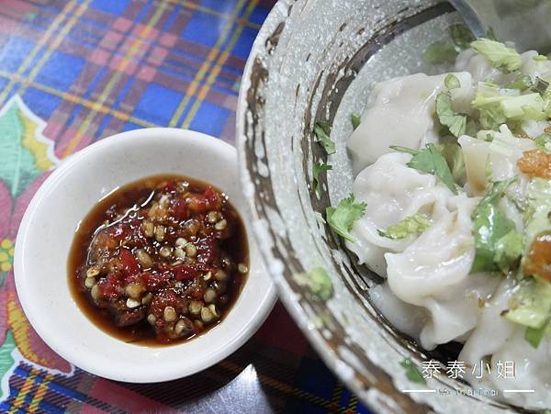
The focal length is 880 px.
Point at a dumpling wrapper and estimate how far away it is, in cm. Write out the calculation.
Location: (403, 116)
Edges: (349, 151), (469, 73)
Size in pixels = √((469 − 349)² + (151 − 73)²) = 143 px
Real size ≈ 4.8 cm
Distance from the camera = focal length × real size / size in pixels = 880 × 4.8 / 143 = 29.5 cm
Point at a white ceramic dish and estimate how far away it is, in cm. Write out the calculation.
Location: (59, 235)
Edges: (123, 132), (129, 380)
Size in pixels = √((129 − 123)² + (380 − 132)²) = 248 px
Real size ≈ 8.7 cm
Distance from the camera = focal length × real size / size in pixels = 880 × 8.7 / 248 = 30.9 cm
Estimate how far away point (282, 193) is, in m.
0.252
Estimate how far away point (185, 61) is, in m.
0.387
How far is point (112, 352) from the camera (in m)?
0.296
